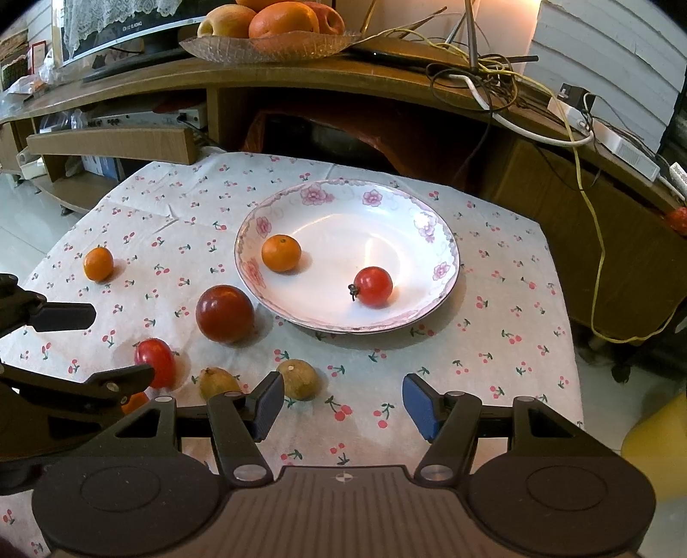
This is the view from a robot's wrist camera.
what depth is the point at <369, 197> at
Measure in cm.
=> 30.4
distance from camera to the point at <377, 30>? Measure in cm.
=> 48.9
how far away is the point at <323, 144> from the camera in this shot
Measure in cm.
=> 44.8
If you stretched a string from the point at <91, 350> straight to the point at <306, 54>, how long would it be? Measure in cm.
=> 38.1
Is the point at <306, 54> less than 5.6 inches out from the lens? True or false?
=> False
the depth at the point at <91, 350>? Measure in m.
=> 0.197
